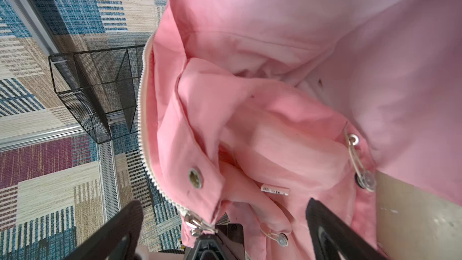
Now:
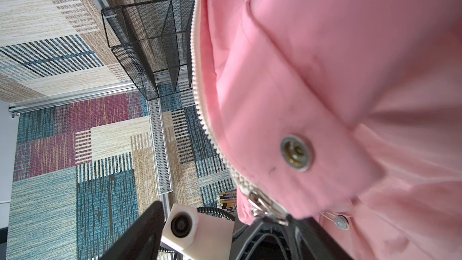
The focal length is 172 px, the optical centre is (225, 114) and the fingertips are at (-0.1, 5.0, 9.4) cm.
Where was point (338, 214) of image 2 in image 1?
[279, 232]
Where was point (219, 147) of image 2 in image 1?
[159, 184]
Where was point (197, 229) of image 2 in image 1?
out of view
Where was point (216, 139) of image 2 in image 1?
[156, 178]
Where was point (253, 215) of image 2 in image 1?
[192, 235]
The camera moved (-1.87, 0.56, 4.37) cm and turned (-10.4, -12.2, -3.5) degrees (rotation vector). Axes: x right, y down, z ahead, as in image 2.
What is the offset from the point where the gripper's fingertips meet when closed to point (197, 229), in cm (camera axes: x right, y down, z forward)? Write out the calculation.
Same point in image 1: out of view, so can't triangulate
Depth ≈ 18.1 cm
Right of the camera ≈ -2.9 cm
Down from the camera ≈ 11.3 cm
Offset = (right, down, depth) - fingertips = (-2.9, 11.3, 18.1) - (-0.1, 5.0, 9.4) = (-2.8, 6.3, 8.7) cm
Between the fingers? no
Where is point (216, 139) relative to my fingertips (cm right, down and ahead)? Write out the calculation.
Same point in image 1: (156, 178)
Lens distortion: small
Without the rotation = (156, 178) rotated by (10.4, 12.2, 3.5) degrees = (195, 139)
Disparity in x = 195 - 216 = -21 px
Pixels from centre = 195 - 225 = -30 px
Depth = (focal length × move right - pixels from centre × move ahead) / disparity = (172 × (-1.87) - (-30) × 4.37) / (-21) = (-321.64 - (-131.1)) / (-21) = -190.54 / (-21) = 9.1 cm
Right of the camera = (x - centre x) × depth / focal length = (216 - 225) × 9.1 / 172 = -0.5 cm
Down from the camera = (y - centre y) × depth / focal length = (139 - 114) × 9.1 / 172 = 1.3 cm
Offset = (right, down, depth) - fingertips = (-0.5, 1.3, 9.1) - (-0.1, 5.0, 9.4) = (-0.4, -3.7, -0.3) cm
Between the fingers? no
